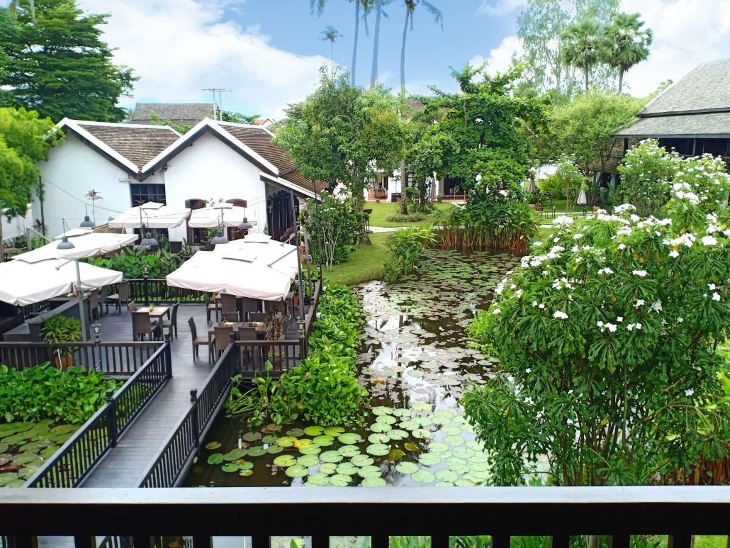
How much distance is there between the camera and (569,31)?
4884cm

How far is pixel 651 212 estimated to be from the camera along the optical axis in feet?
78.0

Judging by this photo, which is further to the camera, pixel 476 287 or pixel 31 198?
pixel 31 198

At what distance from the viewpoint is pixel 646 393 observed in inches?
255

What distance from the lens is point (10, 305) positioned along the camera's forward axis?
45.9 feet

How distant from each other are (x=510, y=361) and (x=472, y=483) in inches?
135

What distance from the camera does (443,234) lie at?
27.9 metres

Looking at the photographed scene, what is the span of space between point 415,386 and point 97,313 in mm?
8100

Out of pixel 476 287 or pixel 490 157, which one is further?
pixel 490 157

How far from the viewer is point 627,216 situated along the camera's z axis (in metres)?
7.40

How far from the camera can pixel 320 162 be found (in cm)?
2456

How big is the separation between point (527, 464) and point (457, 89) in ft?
77.6

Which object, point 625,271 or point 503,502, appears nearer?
point 503,502

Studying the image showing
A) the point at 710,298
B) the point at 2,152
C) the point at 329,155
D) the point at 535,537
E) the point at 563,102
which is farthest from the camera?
the point at 563,102

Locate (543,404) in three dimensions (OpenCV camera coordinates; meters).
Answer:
(1.84, 1.35, 6.49)

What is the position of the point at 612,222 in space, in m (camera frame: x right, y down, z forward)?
(2.70, -0.56, 6.85)

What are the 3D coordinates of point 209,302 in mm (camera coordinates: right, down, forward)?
(-3988, 726, 16141)

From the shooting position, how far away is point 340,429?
11.2m

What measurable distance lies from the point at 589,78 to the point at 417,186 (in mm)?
32512

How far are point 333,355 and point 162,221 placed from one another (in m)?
9.74

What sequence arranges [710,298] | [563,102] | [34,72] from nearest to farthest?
[710,298]
[34,72]
[563,102]

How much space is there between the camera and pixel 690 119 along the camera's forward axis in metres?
29.4

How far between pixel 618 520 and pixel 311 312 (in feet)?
43.6
